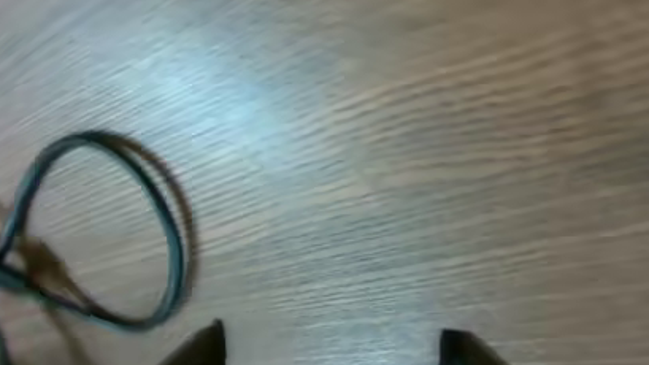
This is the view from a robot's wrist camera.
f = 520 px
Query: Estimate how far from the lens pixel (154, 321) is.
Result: 23.9 centimeters
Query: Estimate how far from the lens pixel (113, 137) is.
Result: 21.6 centimeters
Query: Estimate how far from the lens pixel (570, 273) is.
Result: 15.5 centimeters
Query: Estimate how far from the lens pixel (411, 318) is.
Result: 18.3 centimeters
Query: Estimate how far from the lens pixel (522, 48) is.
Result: 14.1 centimeters
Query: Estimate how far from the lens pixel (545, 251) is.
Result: 15.6 centimeters
